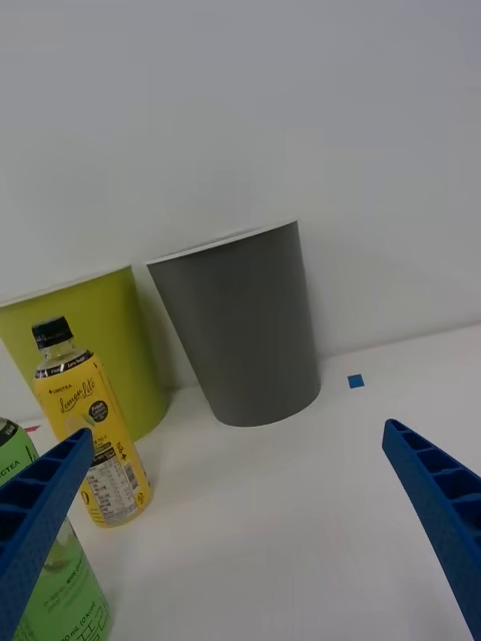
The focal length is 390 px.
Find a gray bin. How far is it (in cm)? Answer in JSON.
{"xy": [247, 331], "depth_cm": 44.9}
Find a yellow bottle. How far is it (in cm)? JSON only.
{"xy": [107, 433], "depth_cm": 36.4}
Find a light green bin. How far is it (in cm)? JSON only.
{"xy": [96, 342], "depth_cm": 48.6}
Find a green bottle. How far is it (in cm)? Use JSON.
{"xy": [45, 591], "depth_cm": 23.6}
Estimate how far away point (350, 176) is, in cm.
55.7
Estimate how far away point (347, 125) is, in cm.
53.7
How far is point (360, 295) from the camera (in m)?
0.610
